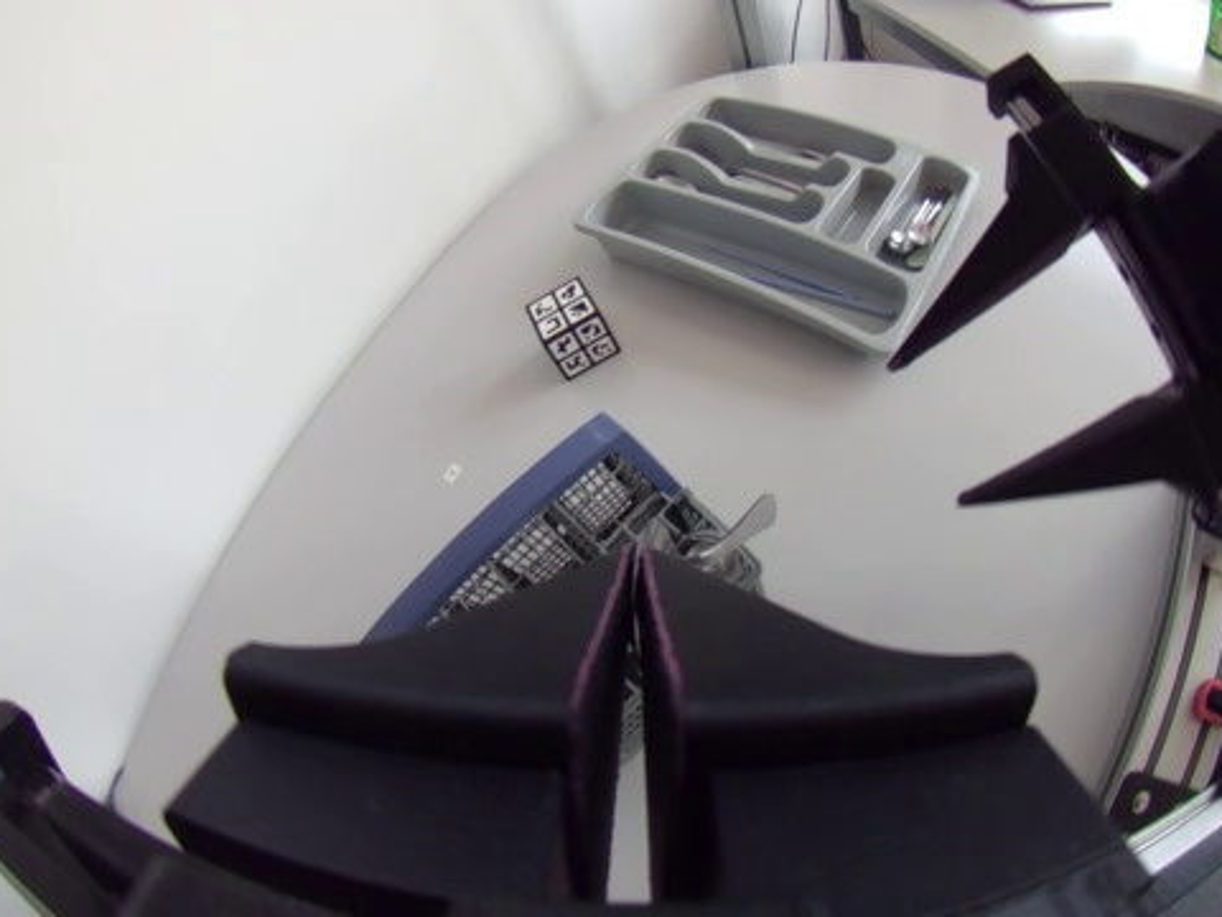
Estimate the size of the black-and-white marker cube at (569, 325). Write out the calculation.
Real size: about 8.0 cm
Opposite edges: (552, 293), (592, 367)
Apparent size = sqrt((592 - 552)^2 + (367 - 293)^2) = 84 px
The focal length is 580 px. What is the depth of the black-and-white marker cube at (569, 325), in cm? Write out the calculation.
Depth = focal length * real size / apparent size = 580 * 8.0 / 84 = 55.2 cm
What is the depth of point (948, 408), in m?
0.422
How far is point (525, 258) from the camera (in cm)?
68.7
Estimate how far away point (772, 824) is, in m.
0.032
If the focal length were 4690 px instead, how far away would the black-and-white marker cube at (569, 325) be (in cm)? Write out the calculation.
Depth = focal length * real size / apparent size = 4690 * 8.0 / 84 = 446.7 cm
